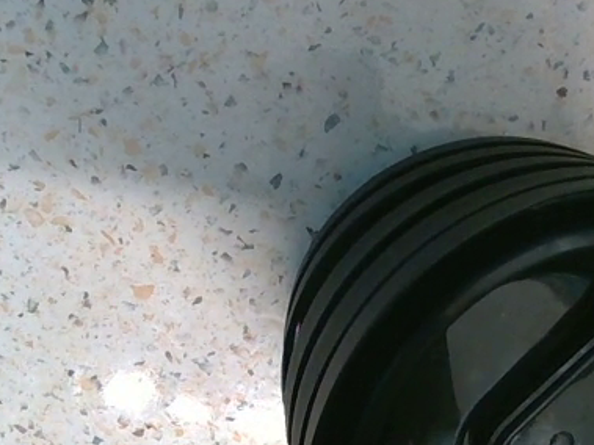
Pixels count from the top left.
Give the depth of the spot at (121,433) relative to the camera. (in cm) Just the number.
16.0

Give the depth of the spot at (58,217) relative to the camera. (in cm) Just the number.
15.0

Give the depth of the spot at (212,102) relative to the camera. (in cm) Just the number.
14.4

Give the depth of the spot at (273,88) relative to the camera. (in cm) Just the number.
14.3

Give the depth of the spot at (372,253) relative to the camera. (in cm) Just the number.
9.7

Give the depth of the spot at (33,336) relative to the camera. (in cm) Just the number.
15.6

